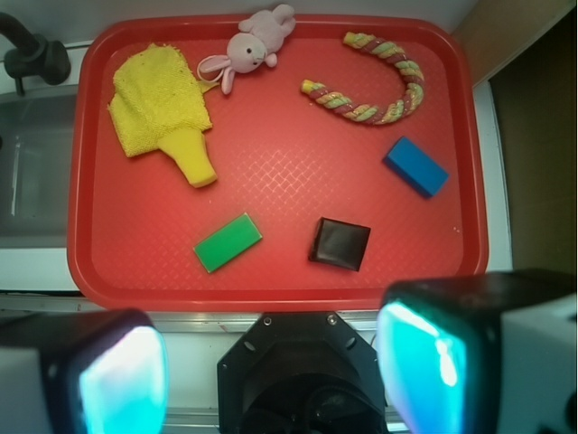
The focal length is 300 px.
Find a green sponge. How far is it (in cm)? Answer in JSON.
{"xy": [228, 242], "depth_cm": 27.9}
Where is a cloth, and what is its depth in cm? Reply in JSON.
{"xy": [158, 100], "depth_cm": 27.9}
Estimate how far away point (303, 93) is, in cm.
30.3
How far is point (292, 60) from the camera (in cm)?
30.6
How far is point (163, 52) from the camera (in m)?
0.277
